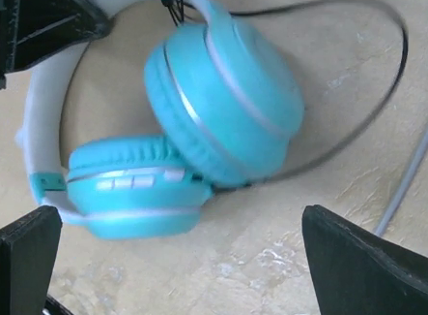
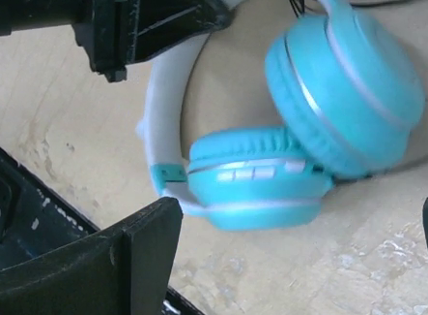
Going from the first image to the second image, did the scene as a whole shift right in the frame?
yes
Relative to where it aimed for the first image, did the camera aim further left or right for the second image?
left
